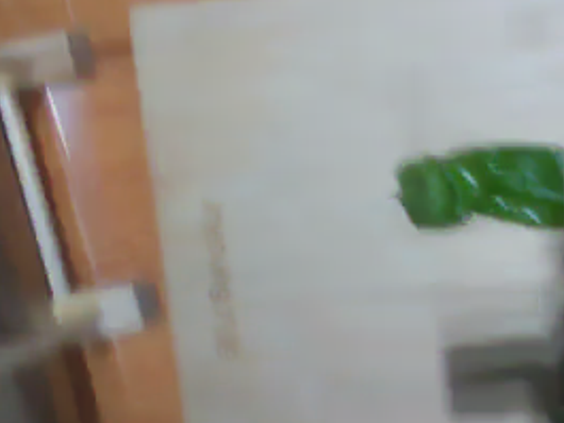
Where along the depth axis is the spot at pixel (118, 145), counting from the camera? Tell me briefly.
The range from the camera to the spot at pixel (118, 145) is 0.396 m.
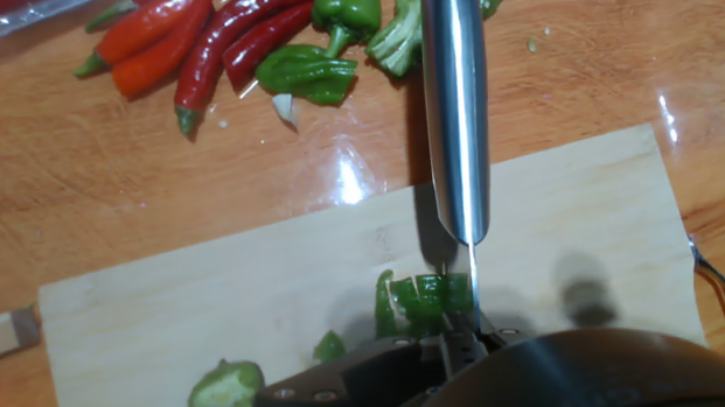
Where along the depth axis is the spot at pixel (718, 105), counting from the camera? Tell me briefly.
The range from the camera to the spot at pixel (718, 105) is 0.302 m.
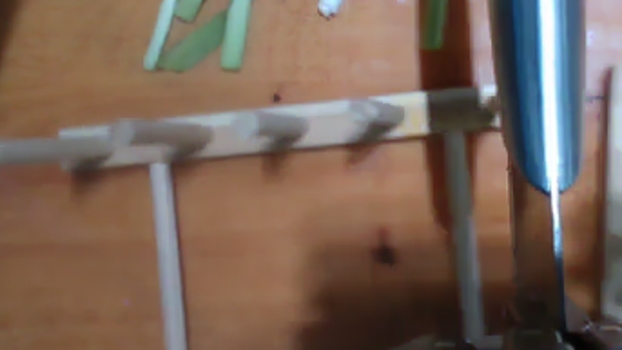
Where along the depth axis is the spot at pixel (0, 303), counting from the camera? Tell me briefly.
The range from the camera to the spot at pixel (0, 303) is 0.405 m.
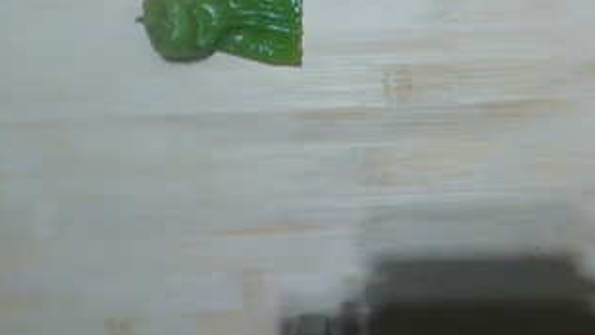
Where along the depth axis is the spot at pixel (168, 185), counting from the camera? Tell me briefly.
The range from the camera to the spot at pixel (168, 185) is 0.419 m.
